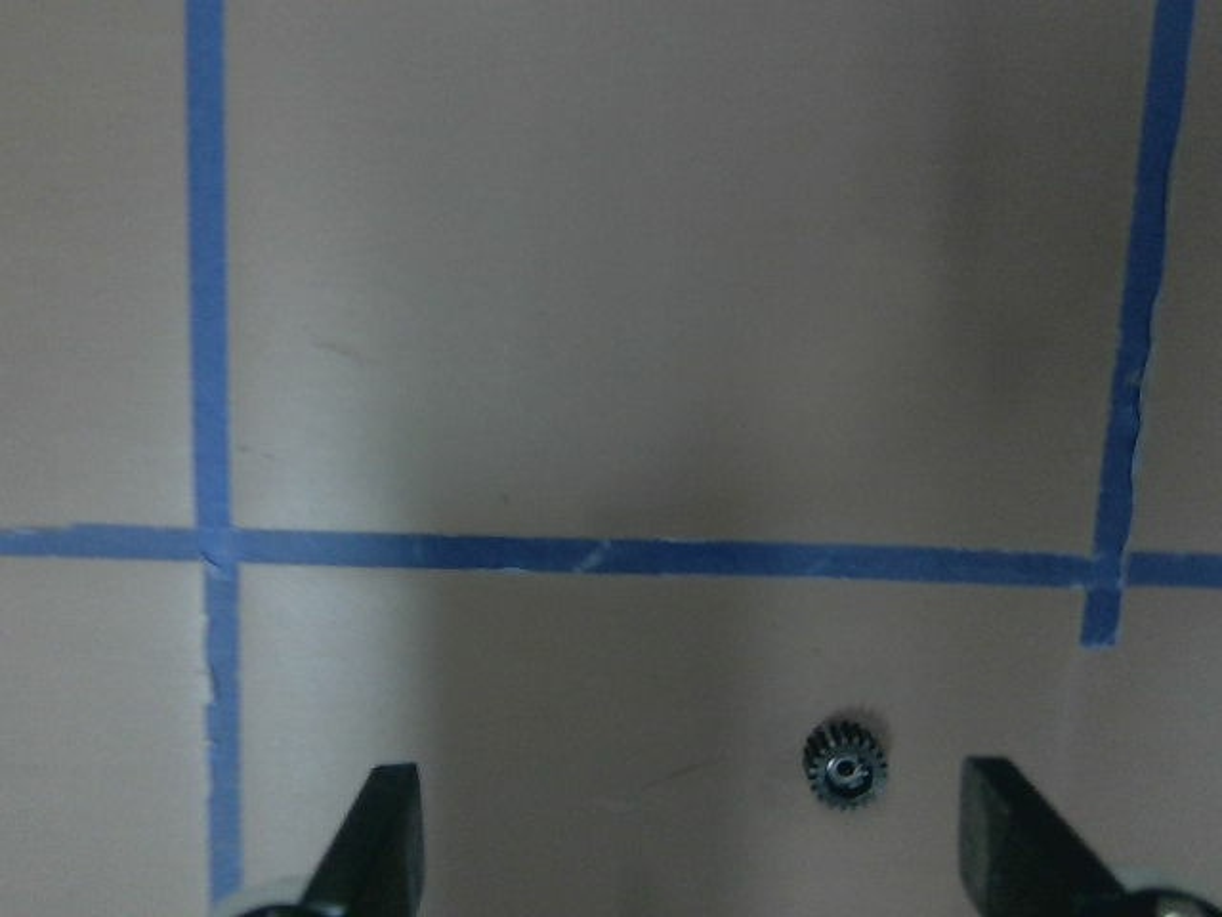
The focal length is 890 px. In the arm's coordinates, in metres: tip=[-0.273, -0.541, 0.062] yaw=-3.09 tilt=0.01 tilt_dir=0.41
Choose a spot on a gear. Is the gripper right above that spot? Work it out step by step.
Gear: pixel (842, 759)
Spot straight below the gripper: (667, 633)
Gap right in the picture ≈ 0.048 m
Gap up in the picture ≈ -0.036 m
Picture right, in the arm's axes = (cos(yaw), sin(yaw)) = (cos(-3.09), sin(-3.09)) = (-0.999, -0.052)
Picture up, in the arm's axes = (-sin(yaw), cos(yaw)) = (0.052, -0.999)
Move = gap right * picture right + gap up * picture up = 0.048 * (-0.999, -0.052) + (-0.036) * (0.052, -0.999) = (-0.050, 0.033) m
New position = tip + move = (-0.273, -0.541) + (-0.050, 0.033) = (-0.323, -0.508) m
Length of the move = sqrt((-0.050)^2 + 0.033^2) = 0.060 m
Lined up (within 0.02 m)? 0.060 >= 0.02, so no
